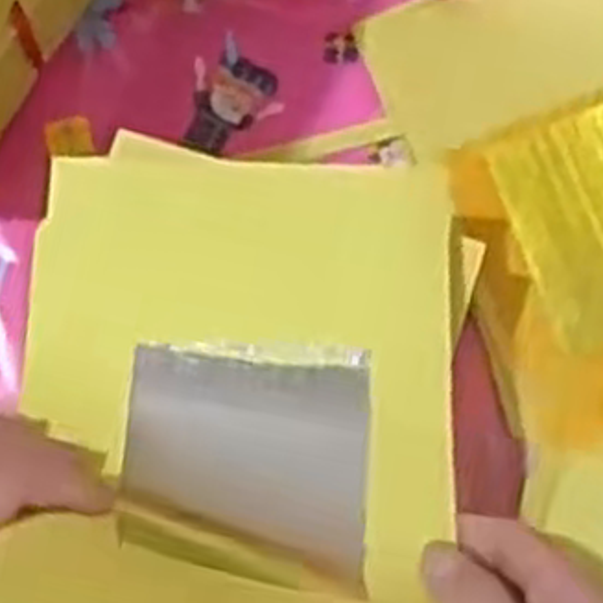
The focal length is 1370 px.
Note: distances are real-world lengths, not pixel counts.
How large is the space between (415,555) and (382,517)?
0.061 feet

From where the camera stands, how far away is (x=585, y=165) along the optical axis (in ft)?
2.05

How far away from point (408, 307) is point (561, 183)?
12.9 centimetres

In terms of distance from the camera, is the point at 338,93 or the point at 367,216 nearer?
the point at 367,216

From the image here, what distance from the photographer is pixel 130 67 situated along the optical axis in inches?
24.77

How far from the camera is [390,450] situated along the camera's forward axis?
50.8 centimetres

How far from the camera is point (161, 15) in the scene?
0.63 metres

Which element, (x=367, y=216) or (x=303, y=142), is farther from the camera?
(x=303, y=142)

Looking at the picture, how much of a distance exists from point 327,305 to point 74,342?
3.95 inches

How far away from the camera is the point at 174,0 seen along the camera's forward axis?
24.98 inches

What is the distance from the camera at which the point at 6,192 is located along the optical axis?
62.4 centimetres

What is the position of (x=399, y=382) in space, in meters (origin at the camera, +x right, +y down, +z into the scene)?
(0.037, 0.030, 0.524)

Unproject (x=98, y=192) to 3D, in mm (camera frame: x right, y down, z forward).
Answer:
(-81, -44, 543)

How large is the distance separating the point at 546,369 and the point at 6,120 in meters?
0.27

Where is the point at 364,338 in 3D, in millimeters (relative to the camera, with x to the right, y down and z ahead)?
(24, 14, 533)

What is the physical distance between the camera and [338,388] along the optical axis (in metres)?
0.52

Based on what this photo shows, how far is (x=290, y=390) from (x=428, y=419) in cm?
5.3

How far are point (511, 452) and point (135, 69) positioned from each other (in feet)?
0.80

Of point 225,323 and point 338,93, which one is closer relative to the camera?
point 225,323

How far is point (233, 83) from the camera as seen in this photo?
2.075 feet

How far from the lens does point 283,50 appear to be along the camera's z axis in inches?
24.95
